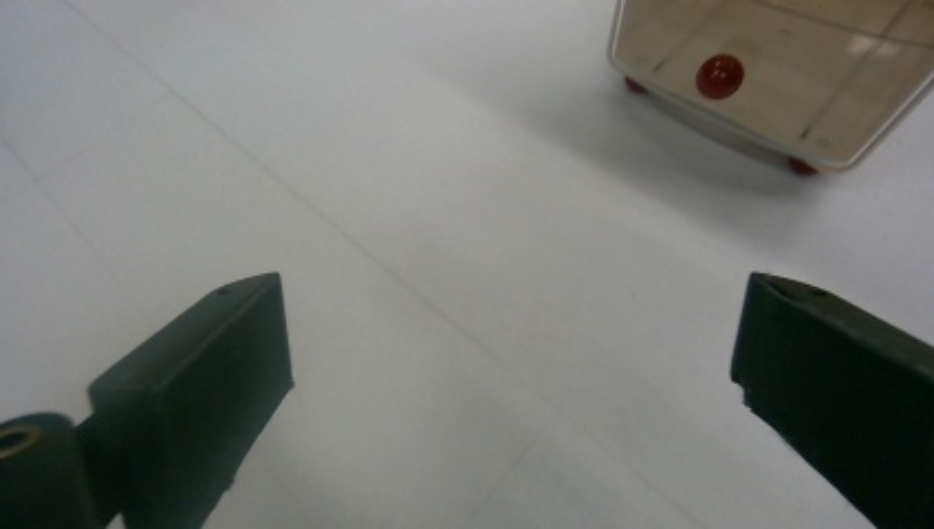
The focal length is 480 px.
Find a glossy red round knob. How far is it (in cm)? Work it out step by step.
Pixel: (721, 73)
Edge pixels: (720, 56), (720, 98)
Apparent span = 98 - 56 = 42 px
Physical span ≈ 1.6 cm
Depth = focal length · physical span / apparent span = 480 · 1.6 / 42 = 18.3 cm
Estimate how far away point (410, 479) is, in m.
0.181
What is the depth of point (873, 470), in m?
0.068
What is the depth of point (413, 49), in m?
0.303
